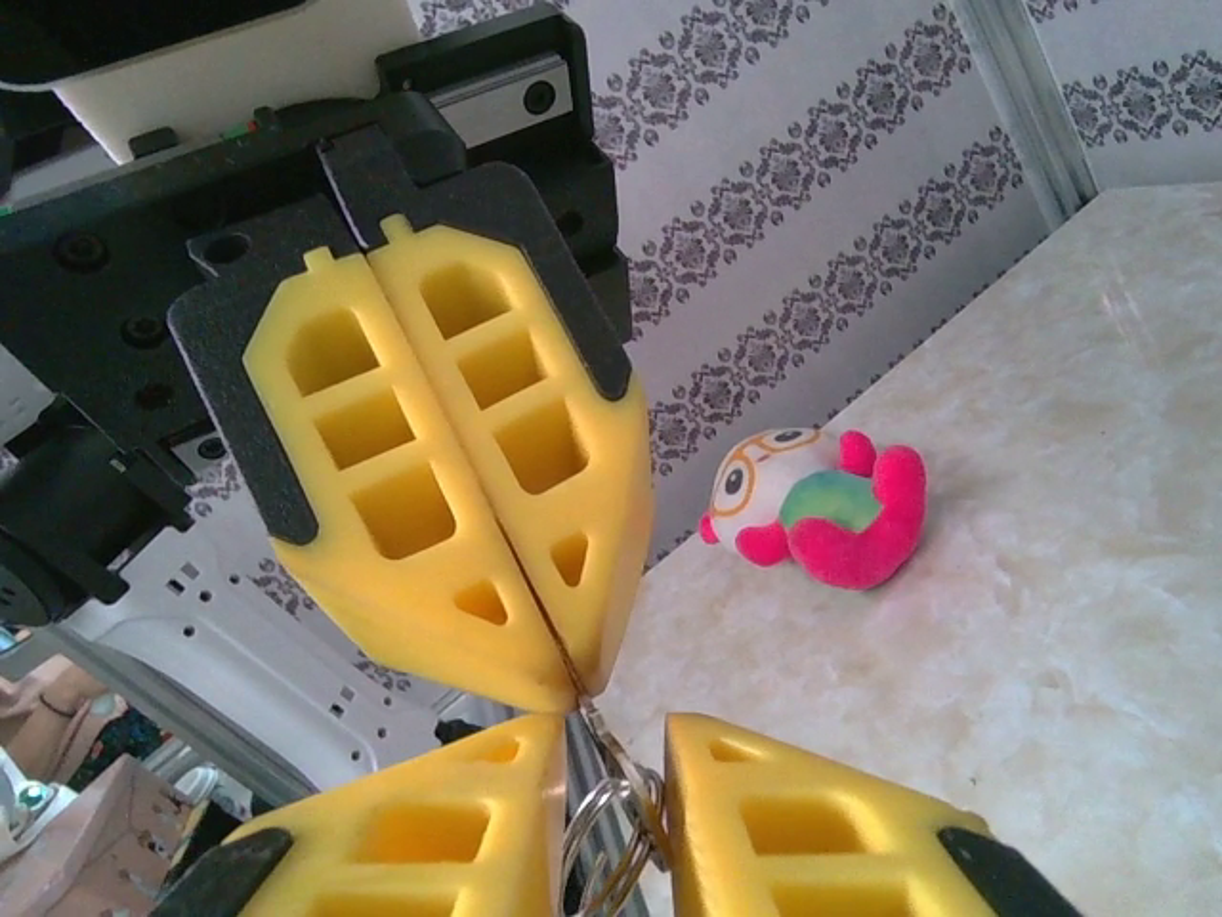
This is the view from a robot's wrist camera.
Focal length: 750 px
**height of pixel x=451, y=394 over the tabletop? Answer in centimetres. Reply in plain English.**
Its height is 35.3cm.

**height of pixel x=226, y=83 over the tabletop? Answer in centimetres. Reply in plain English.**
It's 40.3cm up.

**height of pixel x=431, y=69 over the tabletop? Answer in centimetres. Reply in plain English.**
It's 38.8cm up.

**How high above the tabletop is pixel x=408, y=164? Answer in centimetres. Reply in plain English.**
It's 37.8cm up.

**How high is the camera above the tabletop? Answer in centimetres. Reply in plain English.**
It's 37.0cm up.

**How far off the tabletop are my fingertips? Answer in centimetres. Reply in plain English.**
The drop is 31.0cm.

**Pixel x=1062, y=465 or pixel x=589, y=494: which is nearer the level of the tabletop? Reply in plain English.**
Pixel x=1062, y=465 is lower.

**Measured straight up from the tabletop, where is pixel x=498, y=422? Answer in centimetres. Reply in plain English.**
Its height is 34.7cm.

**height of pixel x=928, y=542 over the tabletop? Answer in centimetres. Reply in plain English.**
It's 0.0cm up.

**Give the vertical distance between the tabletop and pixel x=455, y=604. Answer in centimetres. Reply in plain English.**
It's 33.6cm up.

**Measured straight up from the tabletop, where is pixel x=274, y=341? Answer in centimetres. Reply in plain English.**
Its height is 37.1cm.

